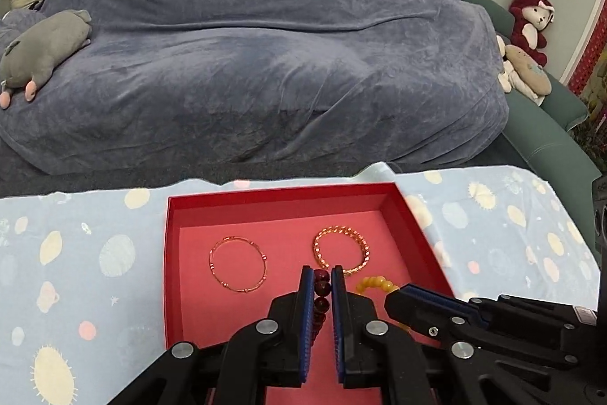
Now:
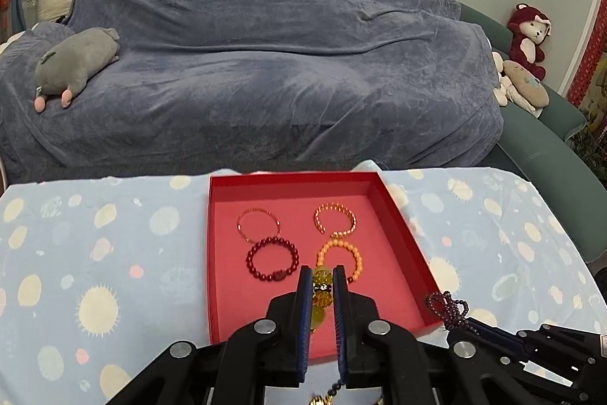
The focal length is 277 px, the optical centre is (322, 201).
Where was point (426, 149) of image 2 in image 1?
[429, 137]
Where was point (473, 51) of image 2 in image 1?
[478, 34]
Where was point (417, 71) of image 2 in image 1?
[419, 51]
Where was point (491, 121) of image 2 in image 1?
[497, 109]
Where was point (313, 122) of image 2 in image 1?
[305, 107]
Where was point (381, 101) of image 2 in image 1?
[382, 84]
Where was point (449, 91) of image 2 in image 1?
[453, 75]
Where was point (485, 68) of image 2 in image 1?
[490, 52]
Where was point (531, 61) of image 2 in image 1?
[533, 47]
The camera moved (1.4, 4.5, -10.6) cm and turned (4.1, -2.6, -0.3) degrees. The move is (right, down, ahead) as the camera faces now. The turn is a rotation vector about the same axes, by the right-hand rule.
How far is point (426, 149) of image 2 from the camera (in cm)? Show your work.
Same point in image 1: (429, 137)
Lens distortion: too large to triangulate
Estimated depth ≈ 102.8 cm
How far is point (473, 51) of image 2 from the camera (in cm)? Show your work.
Same point in image 1: (478, 34)
Lens distortion: too large to triangulate
Estimated depth ≈ 110.2 cm
